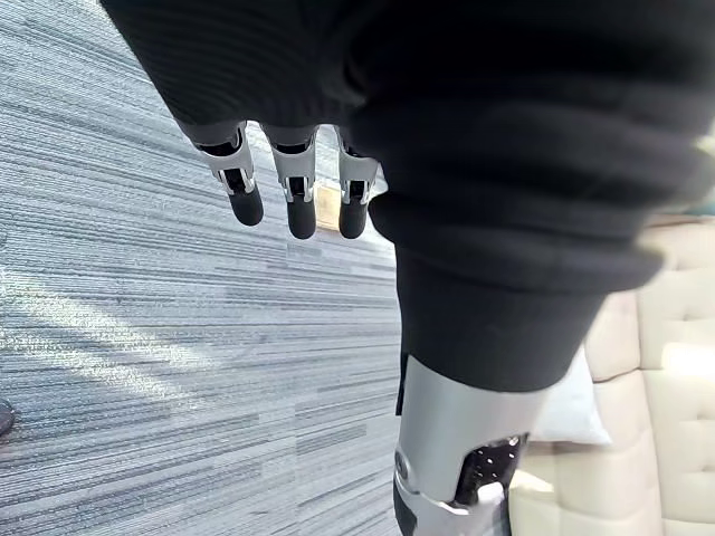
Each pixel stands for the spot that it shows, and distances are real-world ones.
The vector from point x=623, y=268 to point x=253, y=209 has a length of 157 mm.
Between point x=146, y=419 and point x=592, y=511, the one that comes first in depth is point x=146, y=419.
The estimated distance from point x=146, y=419 to point x=148, y=501 is 122 mm.
The estimated depth of point x=359, y=419 from the camera is 799 mm.
The distance between the lens and point x=253, y=209 is 171 mm.
The distance of point x=592, y=511 from point x=610, y=422 is about 292 mm.
